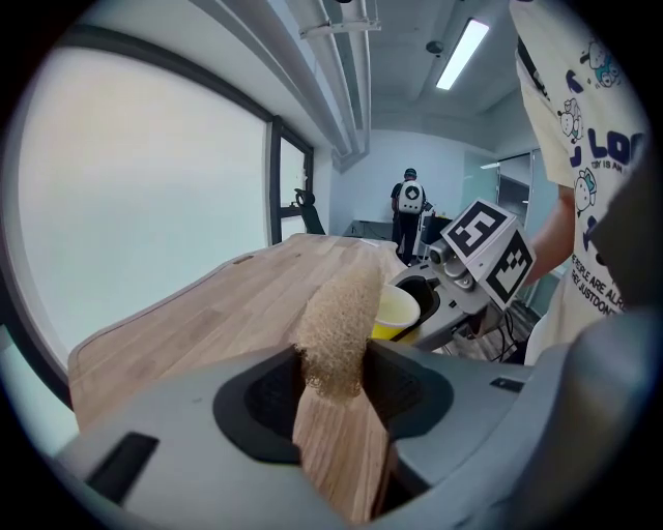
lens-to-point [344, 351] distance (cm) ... 7.4
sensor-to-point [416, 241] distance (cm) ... 273.6
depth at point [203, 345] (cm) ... 21.9
